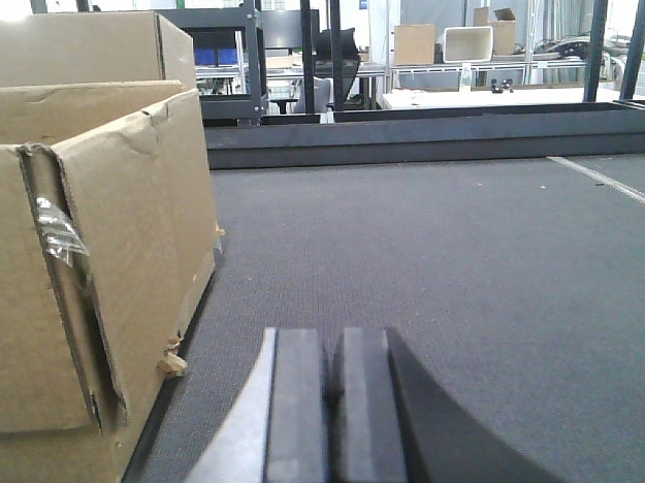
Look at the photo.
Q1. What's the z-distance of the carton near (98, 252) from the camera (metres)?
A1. Maybe 0.255 metres.

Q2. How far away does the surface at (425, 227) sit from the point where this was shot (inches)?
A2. Its depth is about 25.9 inches.

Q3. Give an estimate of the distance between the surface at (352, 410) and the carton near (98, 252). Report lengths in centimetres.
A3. Roughly 20.8 centimetres.

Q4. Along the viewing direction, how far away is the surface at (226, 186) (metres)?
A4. It's about 0.875 metres away.

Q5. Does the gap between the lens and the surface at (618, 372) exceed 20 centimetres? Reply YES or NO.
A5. YES.

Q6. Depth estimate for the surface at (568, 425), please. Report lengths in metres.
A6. The surface at (568, 425) sits about 0.321 metres away.

